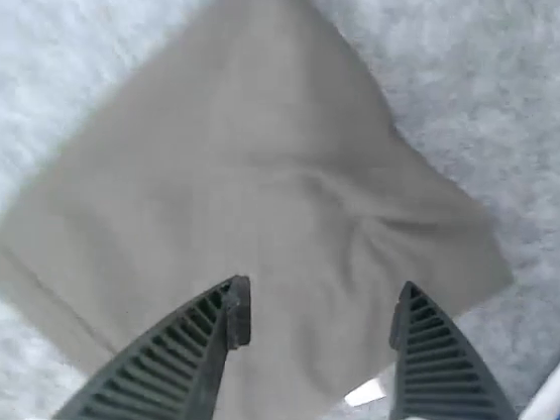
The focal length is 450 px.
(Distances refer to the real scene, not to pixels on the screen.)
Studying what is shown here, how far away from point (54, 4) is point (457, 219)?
20.0cm

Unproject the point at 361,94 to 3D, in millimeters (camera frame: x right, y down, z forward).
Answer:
(36, -50, 199)

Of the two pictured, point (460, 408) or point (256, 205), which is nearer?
point (460, 408)

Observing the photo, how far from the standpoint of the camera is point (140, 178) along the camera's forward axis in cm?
21.0

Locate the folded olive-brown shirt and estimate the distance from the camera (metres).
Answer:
[244,176], 0.209 metres

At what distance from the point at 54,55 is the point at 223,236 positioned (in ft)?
0.355

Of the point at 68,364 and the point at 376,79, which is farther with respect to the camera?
the point at 68,364

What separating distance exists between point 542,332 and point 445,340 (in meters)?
0.148

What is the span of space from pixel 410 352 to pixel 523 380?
0.527 feet

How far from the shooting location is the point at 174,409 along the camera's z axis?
0.273ft

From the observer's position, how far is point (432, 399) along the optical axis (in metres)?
0.083

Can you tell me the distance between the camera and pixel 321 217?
211 millimetres

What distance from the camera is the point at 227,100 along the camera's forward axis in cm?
20.2

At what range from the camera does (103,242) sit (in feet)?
0.711

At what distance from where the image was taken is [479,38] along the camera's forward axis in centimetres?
19.2

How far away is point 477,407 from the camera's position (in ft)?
0.268

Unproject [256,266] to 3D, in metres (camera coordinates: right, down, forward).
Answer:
(-0.011, 0.027, 0.216)
